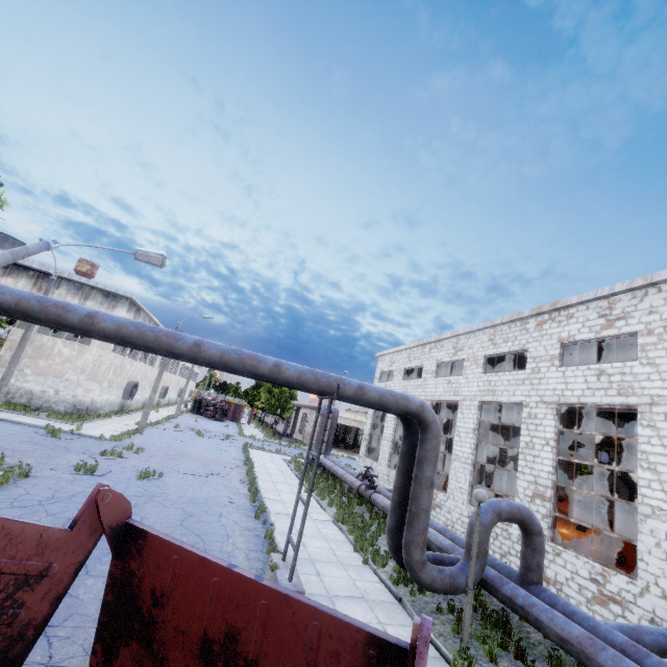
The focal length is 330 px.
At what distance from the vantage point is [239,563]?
29.8ft

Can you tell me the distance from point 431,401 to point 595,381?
10570 mm

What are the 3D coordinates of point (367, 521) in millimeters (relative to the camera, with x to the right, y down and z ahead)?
(1572, 8730, 15477)

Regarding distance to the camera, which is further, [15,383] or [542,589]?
[15,383]

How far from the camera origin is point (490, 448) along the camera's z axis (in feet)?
112

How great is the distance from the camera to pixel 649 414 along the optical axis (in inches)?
412

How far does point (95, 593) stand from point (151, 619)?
5.14m

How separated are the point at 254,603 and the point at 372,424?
92.0ft

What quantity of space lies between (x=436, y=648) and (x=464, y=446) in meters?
11.5

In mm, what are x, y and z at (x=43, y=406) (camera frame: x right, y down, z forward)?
(-21146, 5353, 24297)

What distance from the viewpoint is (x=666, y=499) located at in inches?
374

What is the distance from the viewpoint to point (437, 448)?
8867 mm

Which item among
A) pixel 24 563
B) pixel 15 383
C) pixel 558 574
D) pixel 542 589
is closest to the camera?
pixel 24 563

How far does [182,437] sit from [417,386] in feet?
65.5

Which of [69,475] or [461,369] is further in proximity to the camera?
[461,369]

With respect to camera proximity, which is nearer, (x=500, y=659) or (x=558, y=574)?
(x=500, y=659)

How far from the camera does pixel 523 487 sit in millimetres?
13844

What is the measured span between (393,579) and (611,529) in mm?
9984

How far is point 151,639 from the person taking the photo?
10.2 ft

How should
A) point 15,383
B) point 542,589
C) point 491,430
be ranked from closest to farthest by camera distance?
point 542,589 < point 15,383 < point 491,430

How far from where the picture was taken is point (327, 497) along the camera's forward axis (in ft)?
62.4

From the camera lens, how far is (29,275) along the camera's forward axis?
25469 mm

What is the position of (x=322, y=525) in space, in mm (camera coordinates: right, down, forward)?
(-456, 8004, 13883)
